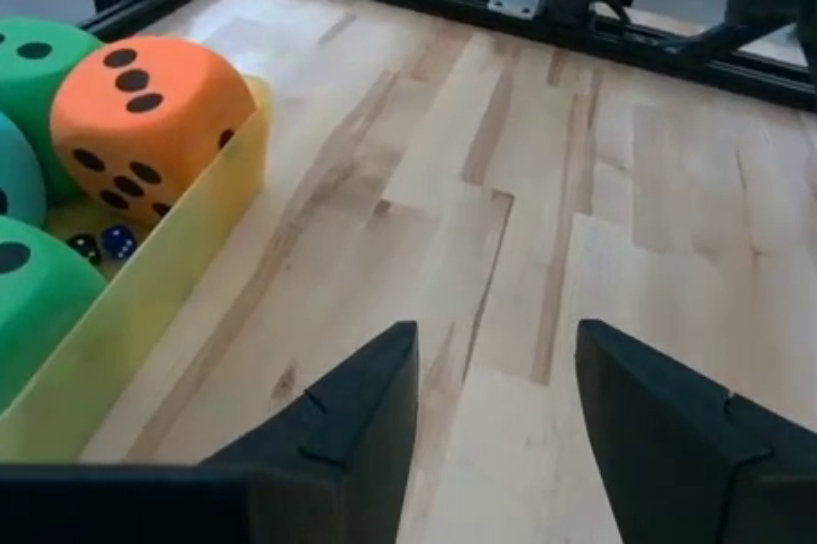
Operator: Dragging the yellow tray @ 40,431 to the left in the image: away from the centre or toward the centre?
a: away from the centre
b: toward the centre
Robot: a
Operator: If this photo were rotated 180 degrees, would the yellow tray @ 40,431 end up right of centre?
a: yes
b: no
Robot: a
